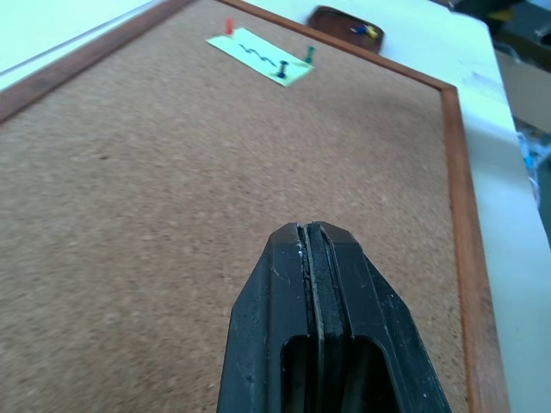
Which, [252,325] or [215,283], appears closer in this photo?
[252,325]

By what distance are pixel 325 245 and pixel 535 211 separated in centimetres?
29.0

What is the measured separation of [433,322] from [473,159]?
198mm

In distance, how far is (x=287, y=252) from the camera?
75 millimetres

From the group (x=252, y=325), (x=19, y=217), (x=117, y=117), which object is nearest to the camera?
(x=252, y=325)

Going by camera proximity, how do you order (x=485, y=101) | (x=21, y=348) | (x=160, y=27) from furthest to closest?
(x=485, y=101) → (x=160, y=27) → (x=21, y=348)

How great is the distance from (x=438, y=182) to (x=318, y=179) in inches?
4.00

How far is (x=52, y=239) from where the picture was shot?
0.486 feet

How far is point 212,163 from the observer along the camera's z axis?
203 millimetres

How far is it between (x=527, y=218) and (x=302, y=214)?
202mm

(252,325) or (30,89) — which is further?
(30,89)

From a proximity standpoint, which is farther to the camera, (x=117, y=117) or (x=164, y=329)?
(x=117, y=117)

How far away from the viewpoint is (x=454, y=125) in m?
0.317

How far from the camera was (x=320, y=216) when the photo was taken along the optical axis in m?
0.199

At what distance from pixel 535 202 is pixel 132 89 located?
0.352 metres

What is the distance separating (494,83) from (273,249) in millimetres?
498

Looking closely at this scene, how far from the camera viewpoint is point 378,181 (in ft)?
0.771

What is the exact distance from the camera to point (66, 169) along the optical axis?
0.174 metres

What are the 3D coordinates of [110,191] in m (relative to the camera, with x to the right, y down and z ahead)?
(-0.084, -0.008, 0.172)

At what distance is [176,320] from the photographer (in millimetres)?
141

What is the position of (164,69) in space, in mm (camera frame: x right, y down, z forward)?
(-83, -104, 253)

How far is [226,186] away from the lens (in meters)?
0.194

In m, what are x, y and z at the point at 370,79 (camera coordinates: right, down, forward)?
(0.093, -0.125, 0.330)
